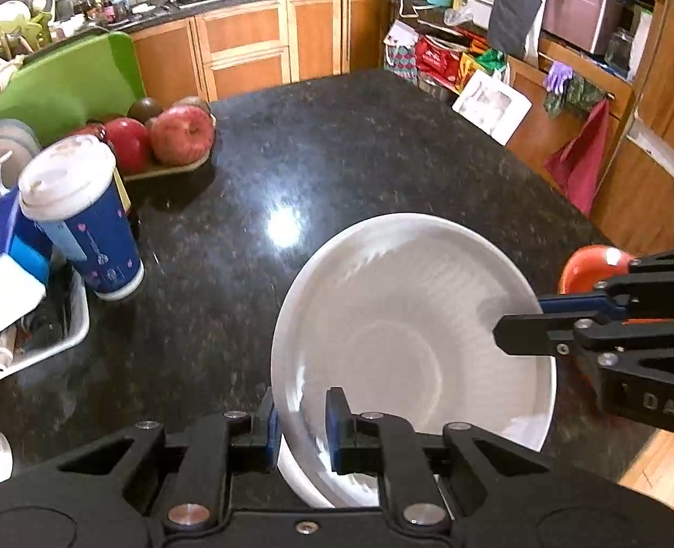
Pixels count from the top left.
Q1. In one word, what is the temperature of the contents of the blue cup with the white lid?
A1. Unknown

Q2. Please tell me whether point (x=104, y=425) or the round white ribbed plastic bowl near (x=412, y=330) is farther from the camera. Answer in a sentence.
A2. Of point (x=104, y=425) and the round white ribbed plastic bowl near (x=412, y=330), the one with the larger depth is point (x=104, y=425).

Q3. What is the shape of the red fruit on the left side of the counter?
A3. Roughly spherical.

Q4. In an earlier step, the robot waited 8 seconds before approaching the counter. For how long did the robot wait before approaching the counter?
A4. The robot waited for 8 seconds.

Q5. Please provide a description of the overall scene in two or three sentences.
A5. The photo shows a kitchen with a dark, speckled countertop and wooden cabinets in the background. Black robotic grippers are positioned around a large white bowl in the foreground. A lidded paper cup, some fruit and other household items are arranged along the left side of the counter.

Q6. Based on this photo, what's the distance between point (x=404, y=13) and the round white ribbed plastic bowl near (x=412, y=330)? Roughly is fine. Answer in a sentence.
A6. The straight-line distance between point (x=404, y=13) and the round white ribbed plastic bowl near (x=412, y=330) is 8 ft.

